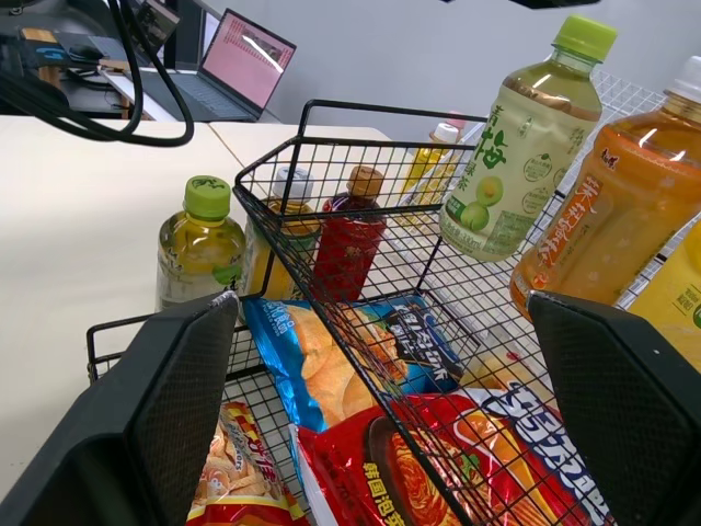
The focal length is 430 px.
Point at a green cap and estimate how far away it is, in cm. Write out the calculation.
Position in the image: (583, 35)
Edges: (561, 28), (611, 46)
Size in the image = √((611 - 561)² + (46 - 28)²) = 53 px
Physical size ≈ 2.8 cm
Depth = focal length × physical size / size in the image = 430 × 2.8 / 53 = 22.7 cm
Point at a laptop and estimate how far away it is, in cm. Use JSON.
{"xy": [246, 59], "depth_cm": 120.4}
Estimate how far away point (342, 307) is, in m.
0.32
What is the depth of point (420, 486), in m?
0.23
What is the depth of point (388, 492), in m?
0.22
